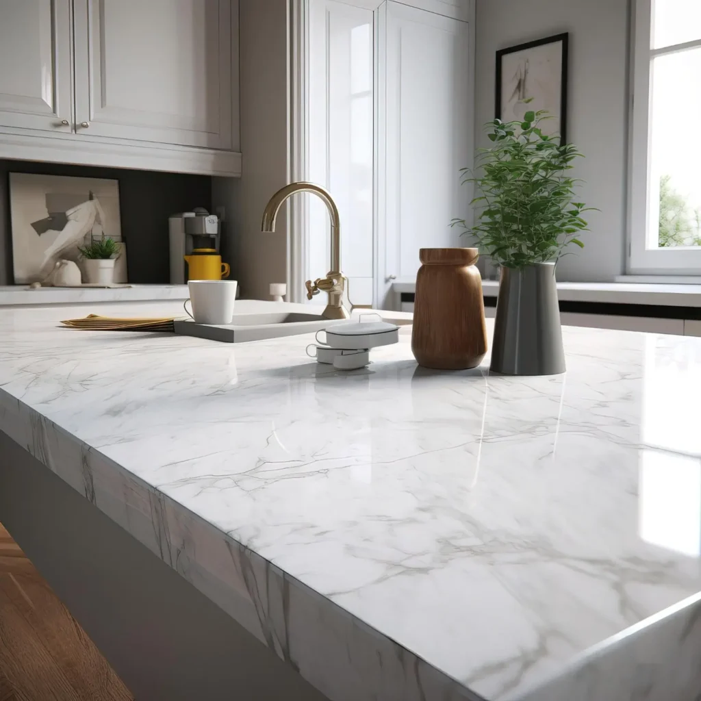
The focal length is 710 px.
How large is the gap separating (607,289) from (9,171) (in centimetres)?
252

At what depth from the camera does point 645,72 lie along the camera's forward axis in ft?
10.1

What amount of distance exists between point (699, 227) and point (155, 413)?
2.92m

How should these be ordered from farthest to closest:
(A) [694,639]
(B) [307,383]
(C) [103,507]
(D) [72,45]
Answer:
(D) [72,45], (B) [307,383], (C) [103,507], (A) [694,639]

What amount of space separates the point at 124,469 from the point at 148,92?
9.36 feet

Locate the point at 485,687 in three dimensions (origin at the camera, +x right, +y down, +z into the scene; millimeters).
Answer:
(45, 113, 238)

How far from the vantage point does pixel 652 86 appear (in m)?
3.06

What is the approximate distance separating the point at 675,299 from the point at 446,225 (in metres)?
1.50

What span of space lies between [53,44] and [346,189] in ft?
4.29

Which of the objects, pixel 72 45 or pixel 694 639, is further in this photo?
pixel 72 45

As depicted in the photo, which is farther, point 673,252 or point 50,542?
point 673,252

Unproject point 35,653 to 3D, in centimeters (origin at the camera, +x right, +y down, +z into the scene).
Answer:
(-74, 72, 168)

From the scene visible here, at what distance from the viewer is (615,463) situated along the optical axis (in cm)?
48

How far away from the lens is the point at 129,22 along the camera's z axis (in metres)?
2.91

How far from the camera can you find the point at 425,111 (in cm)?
349

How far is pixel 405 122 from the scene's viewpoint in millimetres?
3396

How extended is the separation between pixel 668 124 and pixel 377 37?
1333mm

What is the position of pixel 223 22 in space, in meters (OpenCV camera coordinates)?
(-0.57, -1.47, 3.19)

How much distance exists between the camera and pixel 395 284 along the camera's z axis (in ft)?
11.2

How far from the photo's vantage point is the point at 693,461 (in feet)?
1.60

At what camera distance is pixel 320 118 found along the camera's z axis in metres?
3.09

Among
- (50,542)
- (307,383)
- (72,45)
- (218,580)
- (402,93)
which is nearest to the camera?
(218,580)

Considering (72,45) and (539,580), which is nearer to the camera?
(539,580)
